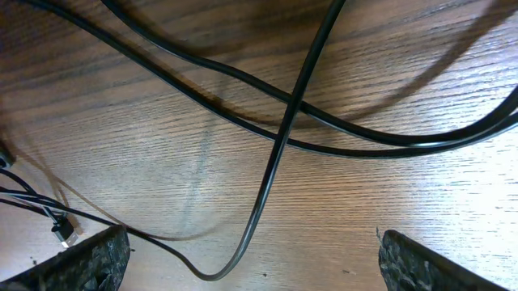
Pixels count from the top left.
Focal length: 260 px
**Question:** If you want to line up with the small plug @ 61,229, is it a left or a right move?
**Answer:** left

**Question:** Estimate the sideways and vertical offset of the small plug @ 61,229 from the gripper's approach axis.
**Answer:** left 17.3 cm, down 9.3 cm

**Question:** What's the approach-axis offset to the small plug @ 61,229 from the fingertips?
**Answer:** about 10.5 cm

